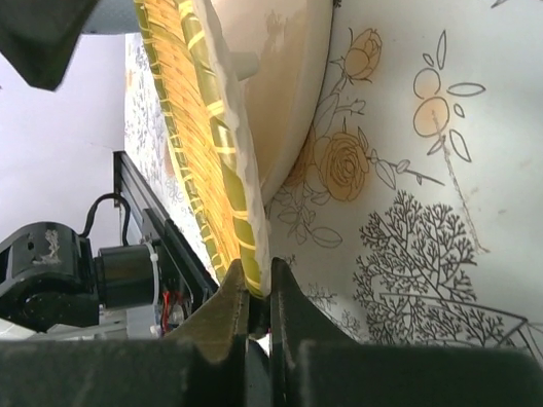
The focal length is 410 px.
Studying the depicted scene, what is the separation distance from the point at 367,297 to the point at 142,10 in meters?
0.175

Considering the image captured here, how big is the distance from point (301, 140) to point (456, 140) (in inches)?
2.96

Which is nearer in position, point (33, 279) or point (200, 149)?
point (200, 149)

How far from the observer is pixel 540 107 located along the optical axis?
0.301ft

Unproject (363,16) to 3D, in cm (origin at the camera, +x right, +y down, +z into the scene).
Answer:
(3.2, -6.4, 14.1)

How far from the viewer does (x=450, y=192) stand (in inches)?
4.45

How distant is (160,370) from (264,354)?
199mm

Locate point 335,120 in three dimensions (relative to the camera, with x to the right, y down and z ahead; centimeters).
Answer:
(2.5, -3.2, 15.7)

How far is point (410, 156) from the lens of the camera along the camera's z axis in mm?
125

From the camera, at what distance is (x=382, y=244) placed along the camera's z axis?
13.7cm

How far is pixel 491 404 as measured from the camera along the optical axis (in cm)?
3.0

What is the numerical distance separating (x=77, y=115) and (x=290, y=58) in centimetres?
52.5

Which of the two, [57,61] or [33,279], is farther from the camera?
[33,279]

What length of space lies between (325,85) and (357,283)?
78mm

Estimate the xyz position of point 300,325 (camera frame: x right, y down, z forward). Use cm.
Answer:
(0.6, 2.6, 8.5)

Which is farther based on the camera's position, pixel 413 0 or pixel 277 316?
pixel 413 0

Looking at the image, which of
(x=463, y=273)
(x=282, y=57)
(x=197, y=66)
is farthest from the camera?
(x=282, y=57)

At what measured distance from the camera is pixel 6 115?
0.555 meters

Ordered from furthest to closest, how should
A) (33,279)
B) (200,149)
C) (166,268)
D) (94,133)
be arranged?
1. (94,133)
2. (166,268)
3. (33,279)
4. (200,149)

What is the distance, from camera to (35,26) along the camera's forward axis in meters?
0.238

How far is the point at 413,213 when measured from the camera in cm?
12.5

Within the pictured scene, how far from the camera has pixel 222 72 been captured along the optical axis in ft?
0.284
